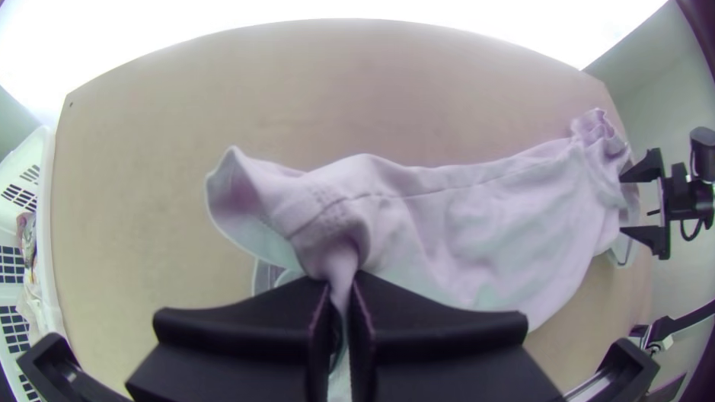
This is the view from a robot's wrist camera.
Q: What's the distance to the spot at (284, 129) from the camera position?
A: 20.8 centimetres
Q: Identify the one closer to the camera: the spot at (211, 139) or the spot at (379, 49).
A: the spot at (211, 139)
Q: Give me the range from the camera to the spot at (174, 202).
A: 17.4 centimetres
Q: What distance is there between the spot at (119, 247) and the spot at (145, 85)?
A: 16.7 centimetres
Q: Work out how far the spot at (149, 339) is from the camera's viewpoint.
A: 14.2 centimetres
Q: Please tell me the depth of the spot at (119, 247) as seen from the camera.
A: 15.3 centimetres
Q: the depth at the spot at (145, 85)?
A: 18.7 centimetres
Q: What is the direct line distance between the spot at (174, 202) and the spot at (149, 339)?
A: 12.1 centimetres
